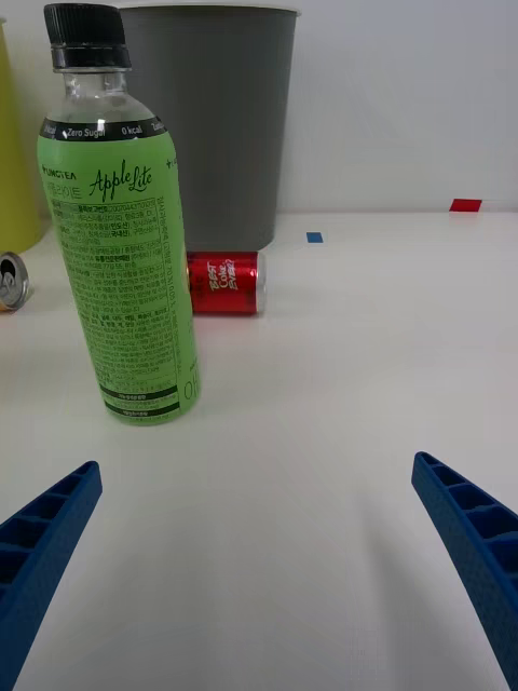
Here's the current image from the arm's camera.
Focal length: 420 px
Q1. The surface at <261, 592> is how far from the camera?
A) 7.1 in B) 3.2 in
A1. A

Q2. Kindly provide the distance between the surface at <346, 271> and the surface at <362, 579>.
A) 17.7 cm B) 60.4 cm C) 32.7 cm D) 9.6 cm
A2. C

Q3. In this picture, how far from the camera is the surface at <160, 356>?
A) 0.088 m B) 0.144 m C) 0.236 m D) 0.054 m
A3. C

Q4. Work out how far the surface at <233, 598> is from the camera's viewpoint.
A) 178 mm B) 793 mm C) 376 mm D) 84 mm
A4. A

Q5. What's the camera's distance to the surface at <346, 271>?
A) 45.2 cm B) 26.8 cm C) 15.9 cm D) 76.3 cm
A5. A

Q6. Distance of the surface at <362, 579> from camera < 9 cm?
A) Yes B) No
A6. B

